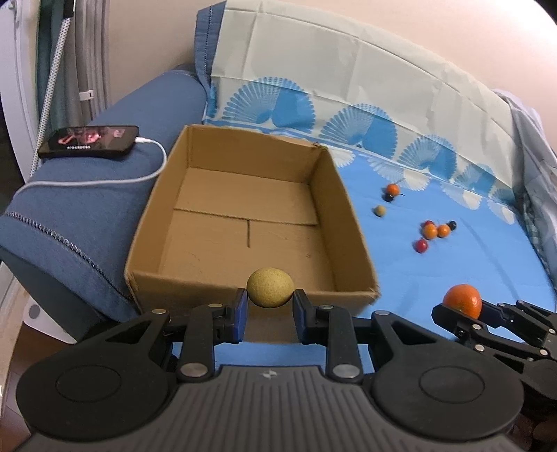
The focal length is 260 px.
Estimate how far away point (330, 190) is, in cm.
45.6
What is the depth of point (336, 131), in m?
0.74
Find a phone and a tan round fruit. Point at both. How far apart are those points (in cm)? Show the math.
Phone: at (88, 140), depth ≈ 28.8 cm
Tan round fruit: at (269, 286), depth ≈ 14.3 cm
Difference in the image plane ≈ 31.0 cm
Depth difference = 28.8 - 14.3 = 14.5 cm
Straight-line distance = sqrt(difference in the image plane^2 + depth difference^2) = sqrt(31.0^2 + 14.5^2) = 34.2 cm
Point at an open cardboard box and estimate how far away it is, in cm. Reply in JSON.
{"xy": [323, 205], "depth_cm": 47.7}
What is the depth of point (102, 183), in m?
0.26
